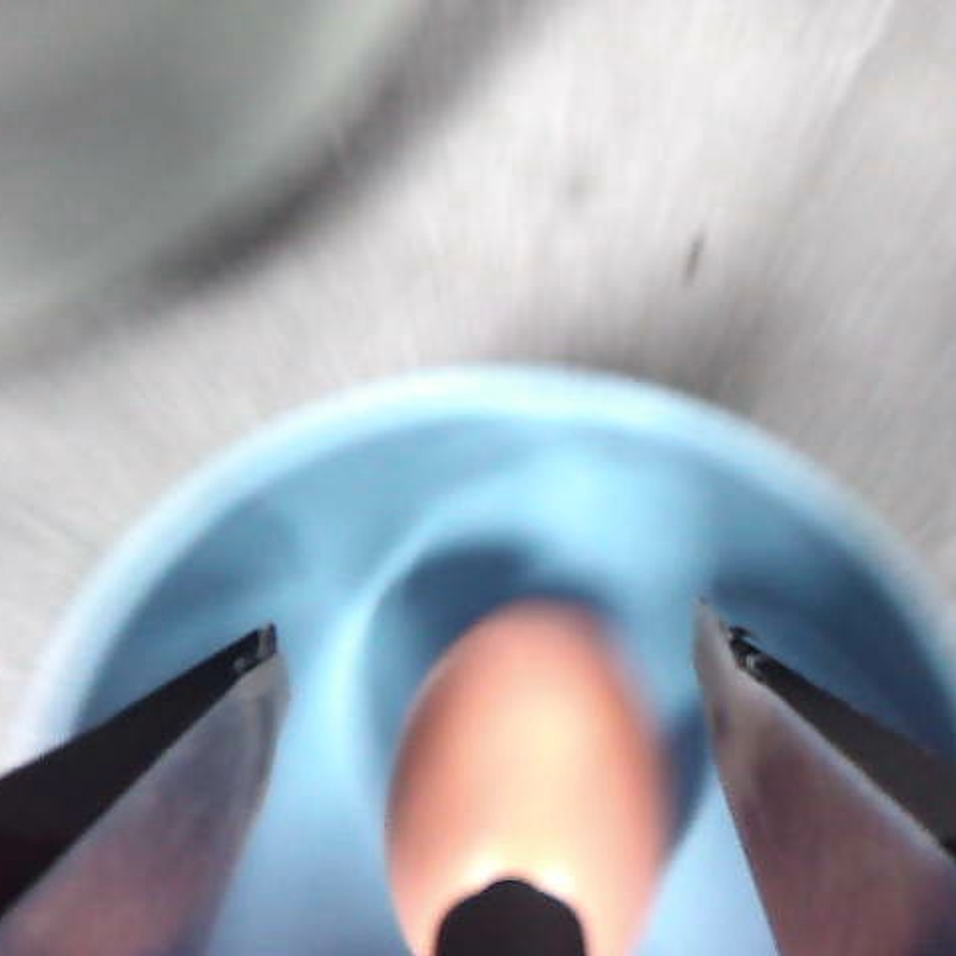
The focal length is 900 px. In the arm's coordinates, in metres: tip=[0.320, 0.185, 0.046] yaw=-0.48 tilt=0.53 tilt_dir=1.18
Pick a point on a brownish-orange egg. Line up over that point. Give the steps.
Brownish-orange egg: pixel (532, 759)
Spot straight below the gripper: (495, 648)
Offset right in the image: about 0.006 m
Offset up in the image: about -0.015 m
Image right, in the arm's axes = (cos(yaw), sin(yaw)) = (cos(-0.48), sin(-0.48)) = (0.887, -0.462)
Image up, in the arm's axes = (-sin(yaw), cos(yaw)) = (0.462, 0.887)
Move = offset right * image right + offset up * image up = 0.006 * (0.887, -0.462) + (-0.015) * (0.462, 0.887) = (-0.002, -0.016) m
Goal = tip + move = (0.320, 0.185) + (-0.002, -0.016) = (0.318, 0.169) m
Length of the move = sqrt((-0.002)^2 + (-0.016)^2) = 0.016 m
Already lined up (within 0.02 m)? 0.016 < 0.02, so yes
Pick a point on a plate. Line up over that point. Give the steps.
Plate: pixel (241, 576)
Spot straight below the gripper: (495, 648)
Offset right in the image: about -0.034 m
Offset up in the image: about 0.009 m
Image right, in the arm's axes = (cos(yaw), sin(yaw)) = (cos(-0.48), sin(-0.48)) = (0.887, -0.462)
Image up, in the arm's axes = (-sin(yaw), cos(yaw)) = (0.462, 0.887)
Move = offset right * image right + offset up * image up = -0.034 * (0.887, -0.462) + 0.009 * (0.462, 0.887) = (-0.026, 0.024) m
Goal = tip + move = (0.320, 0.185) + (-0.026, 0.024) = (0.294, 0.209) m
Length of the move = sqrt((-0.026)^2 + 0.024^2) = 0.035 m
Already lined up (within 0.02 m)? 0.035 >= 0.02, so no
